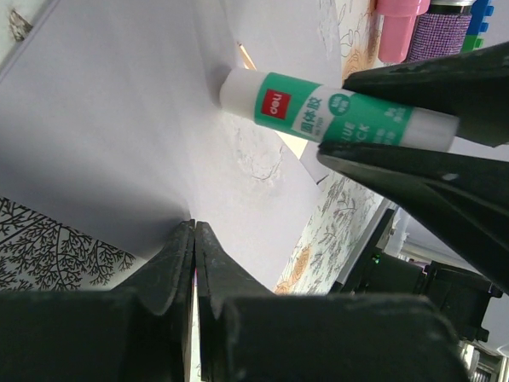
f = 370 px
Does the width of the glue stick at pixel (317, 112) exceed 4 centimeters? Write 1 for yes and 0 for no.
0

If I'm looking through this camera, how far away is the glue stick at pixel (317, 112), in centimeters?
11.7 centimeters.

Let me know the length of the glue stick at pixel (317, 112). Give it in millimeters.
77 millimeters.

